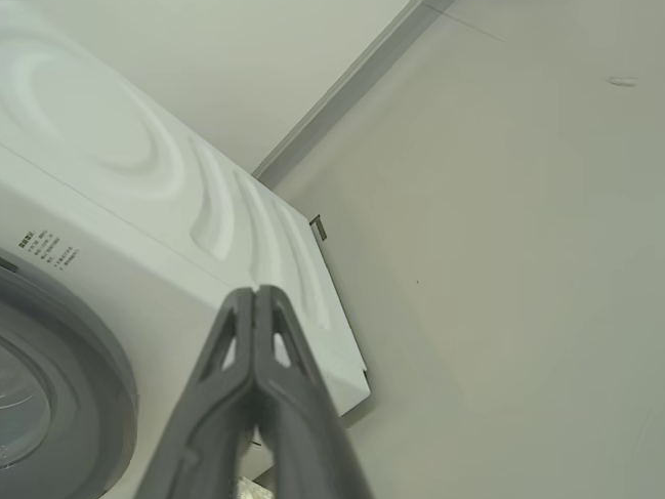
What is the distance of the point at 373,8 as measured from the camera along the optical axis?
102.0 cm

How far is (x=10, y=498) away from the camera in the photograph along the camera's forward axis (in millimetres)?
575

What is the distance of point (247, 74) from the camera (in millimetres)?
1012

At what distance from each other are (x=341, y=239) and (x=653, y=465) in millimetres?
562

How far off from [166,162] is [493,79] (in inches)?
21.57

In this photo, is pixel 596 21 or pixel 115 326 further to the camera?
pixel 596 21

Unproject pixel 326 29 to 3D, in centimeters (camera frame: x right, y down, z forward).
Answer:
(-1.2, -44.3, 101.1)

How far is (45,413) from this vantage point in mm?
568

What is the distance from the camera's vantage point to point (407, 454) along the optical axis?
0.60m

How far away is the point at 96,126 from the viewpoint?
0.54 m

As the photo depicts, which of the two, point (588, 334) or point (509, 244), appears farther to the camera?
point (509, 244)

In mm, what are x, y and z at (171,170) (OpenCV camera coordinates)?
(-203, -100, 619)

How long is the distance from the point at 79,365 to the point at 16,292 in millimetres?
99

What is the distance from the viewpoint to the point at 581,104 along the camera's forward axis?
2.291 feet

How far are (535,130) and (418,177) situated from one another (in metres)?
0.19

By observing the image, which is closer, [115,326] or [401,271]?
[115,326]

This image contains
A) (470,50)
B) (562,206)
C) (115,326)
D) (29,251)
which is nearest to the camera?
(29,251)

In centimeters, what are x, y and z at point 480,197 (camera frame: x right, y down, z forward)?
(20.3, -7.3, 73.8)

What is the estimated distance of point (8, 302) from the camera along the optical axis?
1.292 feet

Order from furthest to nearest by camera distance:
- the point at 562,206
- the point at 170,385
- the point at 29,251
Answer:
the point at 562,206 → the point at 170,385 → the point at 29,251

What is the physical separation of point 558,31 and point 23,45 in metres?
0.75

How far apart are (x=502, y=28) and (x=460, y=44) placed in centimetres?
8.7

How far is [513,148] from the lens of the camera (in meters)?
0.74
